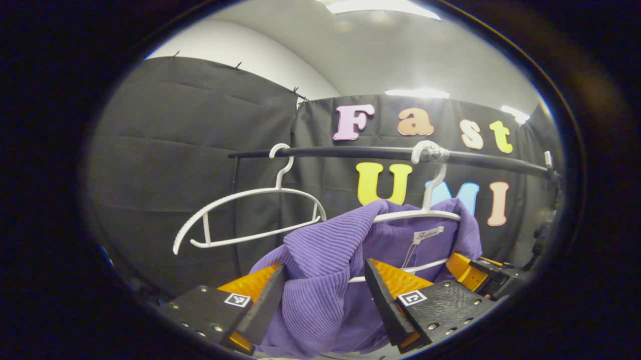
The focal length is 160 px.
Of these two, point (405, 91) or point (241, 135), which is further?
point (405, 91)

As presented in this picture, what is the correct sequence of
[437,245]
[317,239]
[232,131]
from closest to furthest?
[317,239], [437,245], [232,131]

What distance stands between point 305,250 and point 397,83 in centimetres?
318.5

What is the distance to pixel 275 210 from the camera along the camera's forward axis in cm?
104.9

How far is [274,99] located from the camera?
112.2 centimetres

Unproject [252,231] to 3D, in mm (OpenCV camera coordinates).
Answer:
(-441, 370, 938)

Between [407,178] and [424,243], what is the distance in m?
0.784

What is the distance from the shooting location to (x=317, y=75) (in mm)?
2066

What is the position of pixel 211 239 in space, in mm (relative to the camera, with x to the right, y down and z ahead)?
(-646, 386, 732)

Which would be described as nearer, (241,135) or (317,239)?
(317,239)

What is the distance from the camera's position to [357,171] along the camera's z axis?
98.2 centimetres

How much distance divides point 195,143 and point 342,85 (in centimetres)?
287.7

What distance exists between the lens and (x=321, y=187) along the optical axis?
1037 mm

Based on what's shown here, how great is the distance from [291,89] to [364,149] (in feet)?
5.006

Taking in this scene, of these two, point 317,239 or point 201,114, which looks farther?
point 201,114

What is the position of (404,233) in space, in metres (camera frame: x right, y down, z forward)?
(0.104, 0.071, 0.168)

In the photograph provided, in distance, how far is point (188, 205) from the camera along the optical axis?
0.657 meters

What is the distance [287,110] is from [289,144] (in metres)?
0.355

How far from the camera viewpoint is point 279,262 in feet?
0.421

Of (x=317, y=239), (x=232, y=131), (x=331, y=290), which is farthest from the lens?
(x=232, y=131)

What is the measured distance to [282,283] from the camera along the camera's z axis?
0.106 meters

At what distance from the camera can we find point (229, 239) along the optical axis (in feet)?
2.681

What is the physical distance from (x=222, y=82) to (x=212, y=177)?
31.23 inches
